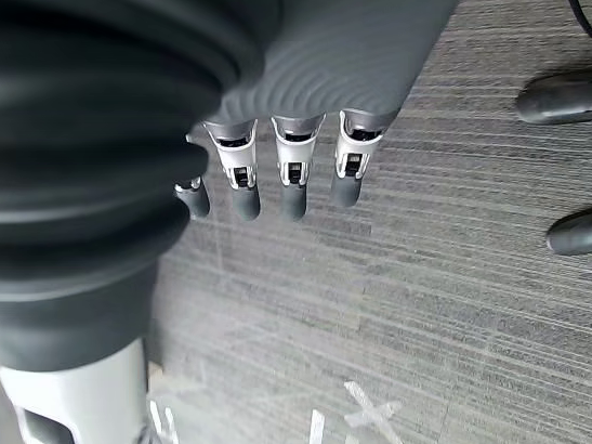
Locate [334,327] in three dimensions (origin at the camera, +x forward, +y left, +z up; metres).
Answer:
(0.802, -0.092, -0.253)

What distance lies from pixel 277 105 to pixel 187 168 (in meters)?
0.038

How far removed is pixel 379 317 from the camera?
29.03 inches

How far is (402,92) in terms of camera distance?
0.346ft

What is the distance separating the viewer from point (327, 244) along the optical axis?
0.758 meters

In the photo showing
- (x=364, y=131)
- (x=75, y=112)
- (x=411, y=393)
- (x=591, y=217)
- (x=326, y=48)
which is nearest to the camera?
(x=75, y=112)

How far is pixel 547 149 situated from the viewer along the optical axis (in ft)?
1.803

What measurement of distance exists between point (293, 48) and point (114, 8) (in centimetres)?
3.9

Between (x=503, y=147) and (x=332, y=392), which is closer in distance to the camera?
(x=503, y=147)

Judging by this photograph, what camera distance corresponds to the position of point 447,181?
2.020ft

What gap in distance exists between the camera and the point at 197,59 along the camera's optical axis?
6.2 cm

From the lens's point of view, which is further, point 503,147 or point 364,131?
point 503,147

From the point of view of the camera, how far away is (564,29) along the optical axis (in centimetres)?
51.7

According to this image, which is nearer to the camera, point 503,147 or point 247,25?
point 247,25

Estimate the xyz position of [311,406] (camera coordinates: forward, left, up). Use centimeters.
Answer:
(91.2, -4.2, -51.1)

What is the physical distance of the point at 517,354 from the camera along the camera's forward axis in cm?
62.9

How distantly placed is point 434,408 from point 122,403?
81.9 centimetres

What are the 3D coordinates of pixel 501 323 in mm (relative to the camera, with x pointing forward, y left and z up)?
(629, -370, -184)

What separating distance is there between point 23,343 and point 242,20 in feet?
0.224

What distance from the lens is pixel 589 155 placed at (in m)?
0.530

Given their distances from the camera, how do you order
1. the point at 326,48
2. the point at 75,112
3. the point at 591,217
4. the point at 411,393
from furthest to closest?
the point at 411,393, the point at 591,217, the point at 326,48, the point at 75,112

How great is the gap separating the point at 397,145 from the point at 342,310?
375mm

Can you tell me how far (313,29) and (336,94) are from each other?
0.076 feet
